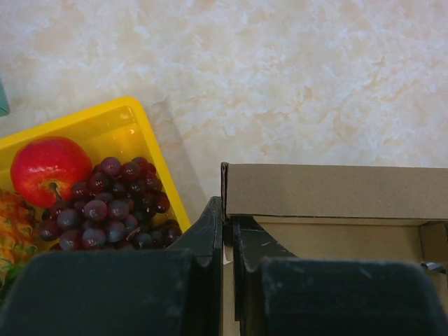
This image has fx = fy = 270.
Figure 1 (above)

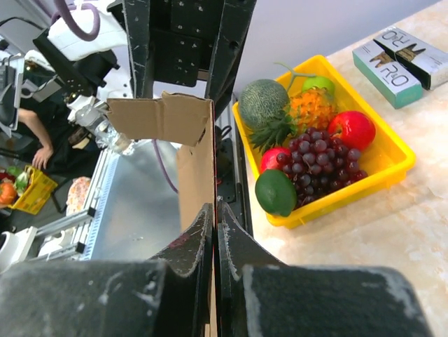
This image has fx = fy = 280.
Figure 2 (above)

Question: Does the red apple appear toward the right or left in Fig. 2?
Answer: right

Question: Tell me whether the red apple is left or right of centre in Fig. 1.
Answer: left

